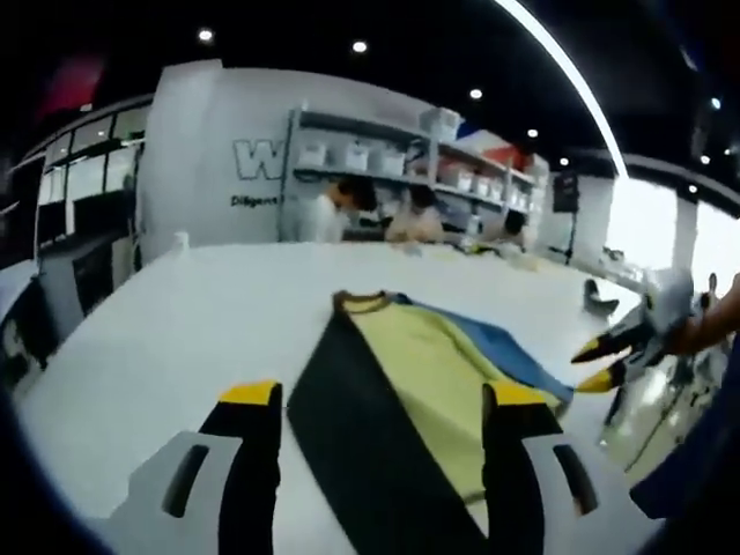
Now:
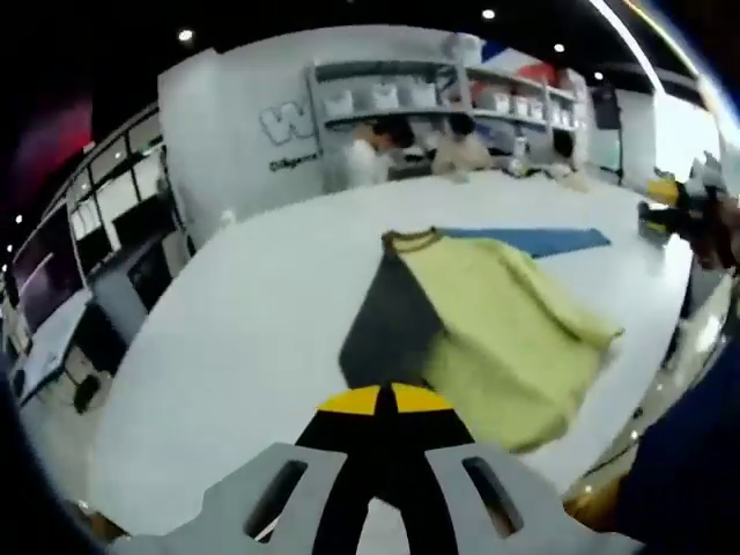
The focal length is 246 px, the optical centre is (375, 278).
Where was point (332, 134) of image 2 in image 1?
[298, 183]
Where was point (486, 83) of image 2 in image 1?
[453, 160]
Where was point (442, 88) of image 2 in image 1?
[411, 159]
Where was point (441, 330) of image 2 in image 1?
[389, 391]
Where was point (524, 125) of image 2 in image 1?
[481, 204]
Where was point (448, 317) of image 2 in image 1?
[396, 379]
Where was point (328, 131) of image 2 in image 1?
[295, 179]
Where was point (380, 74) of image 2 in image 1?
[358, 134]
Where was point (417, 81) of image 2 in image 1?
[390, 148]
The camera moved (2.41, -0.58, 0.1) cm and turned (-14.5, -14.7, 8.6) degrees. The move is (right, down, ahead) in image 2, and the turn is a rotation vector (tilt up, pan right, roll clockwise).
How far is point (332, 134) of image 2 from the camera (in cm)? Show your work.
Same point in image 1: (298, 183)
Lens distortion: too large to triangulate
Depth by eye ≈ 234.3 cm
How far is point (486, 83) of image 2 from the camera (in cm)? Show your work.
Same point in image 1: (453, 160)
Lens distortion: too large to triangulate
Depth by eye ≈ 222.6 cm
